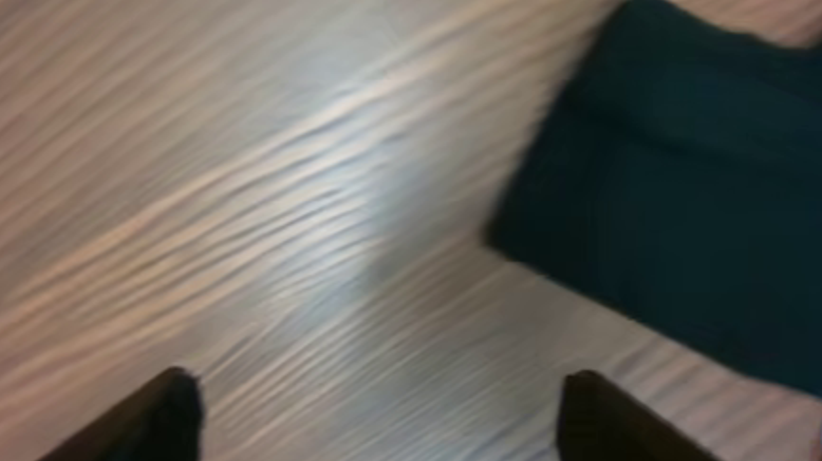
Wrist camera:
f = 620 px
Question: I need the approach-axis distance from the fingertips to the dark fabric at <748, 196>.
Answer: About 15.9 centimetres

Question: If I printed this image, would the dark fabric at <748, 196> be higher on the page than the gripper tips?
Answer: Yes

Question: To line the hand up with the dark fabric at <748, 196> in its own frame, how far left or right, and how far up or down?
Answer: 15.4 centimetres to the right / 4.3 centimetres down

